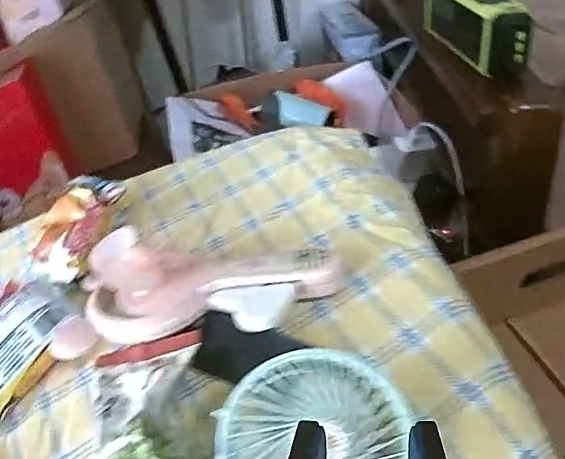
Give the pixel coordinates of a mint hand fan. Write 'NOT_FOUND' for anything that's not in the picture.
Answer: (368, 411)
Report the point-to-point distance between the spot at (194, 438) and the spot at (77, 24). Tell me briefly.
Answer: I get 62.6 cm.
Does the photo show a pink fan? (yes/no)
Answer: Yes
